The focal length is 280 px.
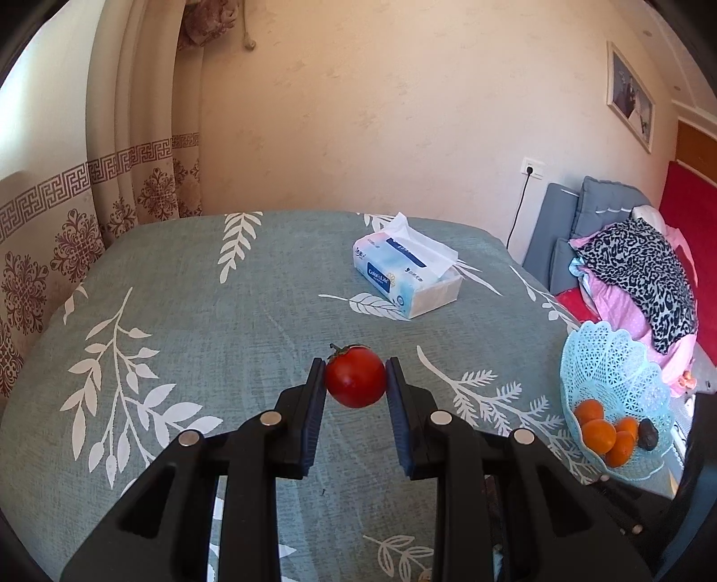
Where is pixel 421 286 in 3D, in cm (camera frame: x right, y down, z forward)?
(7.3, -1.0, 29.9)

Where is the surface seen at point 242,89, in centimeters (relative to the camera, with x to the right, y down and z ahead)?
(-40.1, -73.5, 71.6)

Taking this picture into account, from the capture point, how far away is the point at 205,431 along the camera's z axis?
0.18m

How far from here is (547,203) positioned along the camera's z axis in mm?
1217

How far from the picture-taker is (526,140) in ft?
3.35

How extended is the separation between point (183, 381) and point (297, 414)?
0.641 ft

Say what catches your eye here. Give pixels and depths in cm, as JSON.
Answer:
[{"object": "small red tomato", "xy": [356, 376], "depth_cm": 10.8}, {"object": "table", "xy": [201, 305], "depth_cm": 28.9}, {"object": "tissue pack", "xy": [405, 278], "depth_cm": 31.0}]

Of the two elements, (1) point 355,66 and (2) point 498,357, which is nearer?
(2) point 498,357

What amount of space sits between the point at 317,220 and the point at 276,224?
6.9 centimetres

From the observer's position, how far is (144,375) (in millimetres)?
199

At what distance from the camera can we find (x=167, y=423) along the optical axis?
0.570ft

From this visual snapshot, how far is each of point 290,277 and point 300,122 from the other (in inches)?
31.14

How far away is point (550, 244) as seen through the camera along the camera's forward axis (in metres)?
1.25

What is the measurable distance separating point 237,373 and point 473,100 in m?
1.28

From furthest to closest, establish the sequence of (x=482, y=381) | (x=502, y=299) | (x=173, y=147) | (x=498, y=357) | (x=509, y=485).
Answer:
(x=173, y=147) > (x=502, y=299) > (x=498, y=357) > (x=482, y=381) > (x=509, y=485)

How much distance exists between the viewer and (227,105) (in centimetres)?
73.9

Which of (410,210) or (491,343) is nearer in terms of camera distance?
(491,343)

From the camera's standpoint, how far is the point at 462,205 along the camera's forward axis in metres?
1.18
